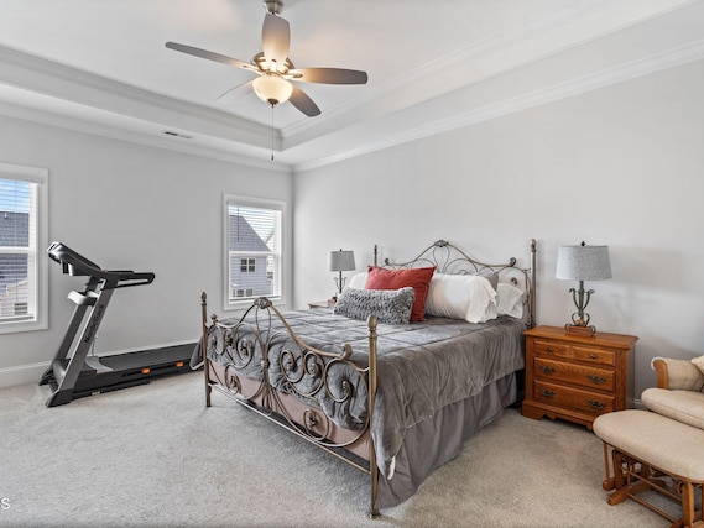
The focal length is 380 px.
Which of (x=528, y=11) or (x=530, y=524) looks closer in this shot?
(x=530, y=524)

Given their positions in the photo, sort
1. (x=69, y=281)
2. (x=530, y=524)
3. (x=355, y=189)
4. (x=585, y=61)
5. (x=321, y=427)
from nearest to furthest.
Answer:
(x=530, y=524)
(x=321, y=427)
(x=585, y=61)
(x=69, y=281)
(x=355, y=189)

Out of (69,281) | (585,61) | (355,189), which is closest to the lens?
(585,61)

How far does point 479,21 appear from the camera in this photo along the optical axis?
2.64m

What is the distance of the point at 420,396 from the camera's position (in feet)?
6.56

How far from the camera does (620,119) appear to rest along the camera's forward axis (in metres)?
2.96

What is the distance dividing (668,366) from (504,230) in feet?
5.85

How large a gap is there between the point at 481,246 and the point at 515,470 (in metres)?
2.14

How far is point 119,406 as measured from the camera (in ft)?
11.2

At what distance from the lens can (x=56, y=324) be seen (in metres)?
4.11

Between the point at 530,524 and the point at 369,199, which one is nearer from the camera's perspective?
the point at 530,524

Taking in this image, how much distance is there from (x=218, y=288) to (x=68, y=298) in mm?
1684

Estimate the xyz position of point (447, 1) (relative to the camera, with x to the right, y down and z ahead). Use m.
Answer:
(0.62, -1.70, 2.48)

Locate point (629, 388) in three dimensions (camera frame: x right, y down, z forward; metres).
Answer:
(2.04, 0.92, 2.76)

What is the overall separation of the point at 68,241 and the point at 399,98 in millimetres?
3722

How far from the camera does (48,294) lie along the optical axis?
4.06 metres

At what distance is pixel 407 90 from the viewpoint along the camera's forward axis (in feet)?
11.8

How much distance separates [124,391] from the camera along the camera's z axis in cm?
378

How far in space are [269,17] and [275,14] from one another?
292mm

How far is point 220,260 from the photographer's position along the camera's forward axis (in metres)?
5.33

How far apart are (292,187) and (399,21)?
12.1 feet

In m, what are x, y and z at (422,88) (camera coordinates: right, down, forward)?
(0.65, -1.61, 3.50)

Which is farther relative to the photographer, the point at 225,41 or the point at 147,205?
the point at 147,205
